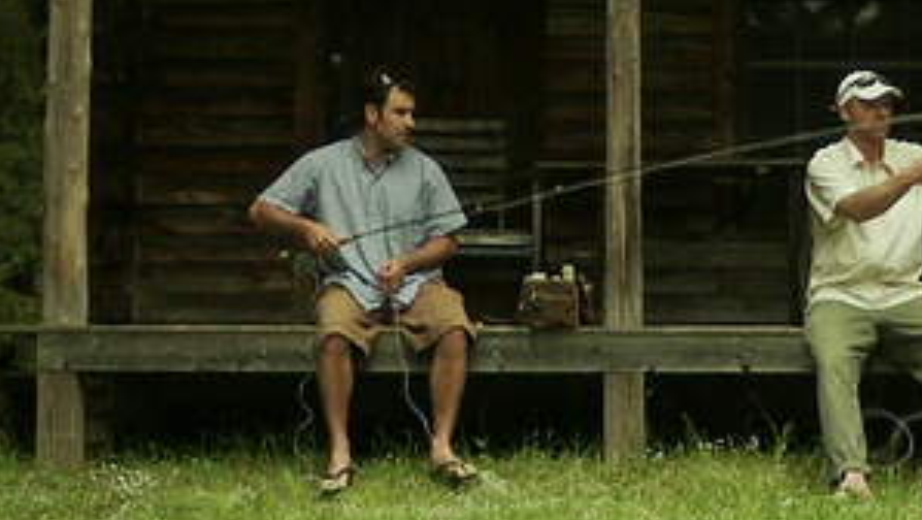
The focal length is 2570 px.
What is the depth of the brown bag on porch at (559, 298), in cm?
1170.3
